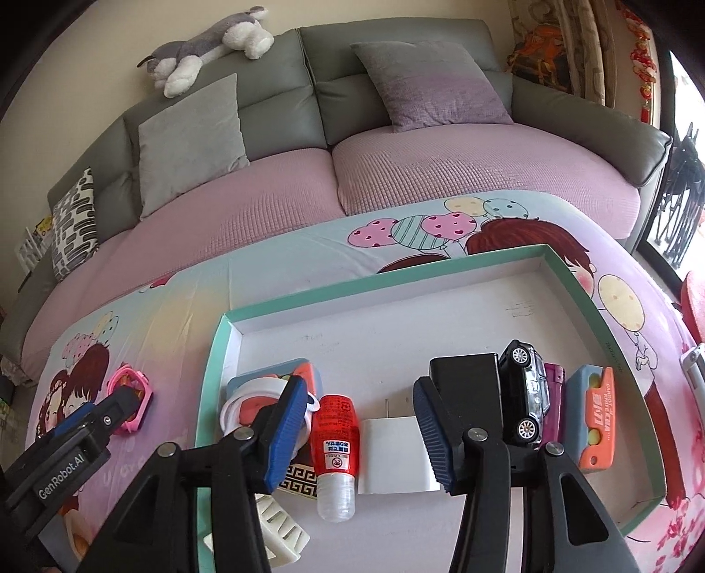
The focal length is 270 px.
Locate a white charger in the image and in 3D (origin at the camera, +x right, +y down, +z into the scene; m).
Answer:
(393, 453), at (0.018, 0.072, 0.124)

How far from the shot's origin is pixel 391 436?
13.0 cm

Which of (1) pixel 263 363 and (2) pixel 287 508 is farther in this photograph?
(1) pixel 263 363

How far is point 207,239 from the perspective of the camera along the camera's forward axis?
1.327 ft

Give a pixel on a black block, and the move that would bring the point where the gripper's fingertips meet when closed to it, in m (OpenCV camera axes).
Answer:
[467, 387], offset (0.059, 0.005, 0.006)

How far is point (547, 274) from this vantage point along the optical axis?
0.644 feet

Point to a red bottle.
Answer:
[338, 441]

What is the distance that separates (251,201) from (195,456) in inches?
19.52

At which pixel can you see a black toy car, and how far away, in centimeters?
(524,396), 12.1 centimeters

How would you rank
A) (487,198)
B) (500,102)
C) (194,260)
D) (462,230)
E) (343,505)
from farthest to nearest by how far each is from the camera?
(500,102)
(194,260)
(487,198)
(462,230)
(343,505)

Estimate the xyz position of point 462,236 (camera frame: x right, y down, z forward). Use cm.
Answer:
(10.9, -7.7, 25.8)

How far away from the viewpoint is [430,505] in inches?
4.77

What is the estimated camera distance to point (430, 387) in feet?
0.32

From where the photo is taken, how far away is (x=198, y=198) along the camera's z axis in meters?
0.55

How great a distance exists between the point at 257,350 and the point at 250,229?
257 millimetres

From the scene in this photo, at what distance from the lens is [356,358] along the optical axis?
0.639ft

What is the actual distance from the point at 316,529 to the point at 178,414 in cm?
15.6

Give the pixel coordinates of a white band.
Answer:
(252, 392)

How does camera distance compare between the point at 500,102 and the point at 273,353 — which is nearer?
the point at 273,353

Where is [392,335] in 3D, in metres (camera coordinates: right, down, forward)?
(0.026, 0.018, 0.201)

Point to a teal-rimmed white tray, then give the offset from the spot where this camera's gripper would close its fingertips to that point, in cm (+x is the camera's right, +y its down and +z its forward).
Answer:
(470, 316), offset (8.6, -3.3, 6.7)

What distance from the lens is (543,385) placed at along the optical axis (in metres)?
0.12

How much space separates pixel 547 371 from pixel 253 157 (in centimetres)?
89.0
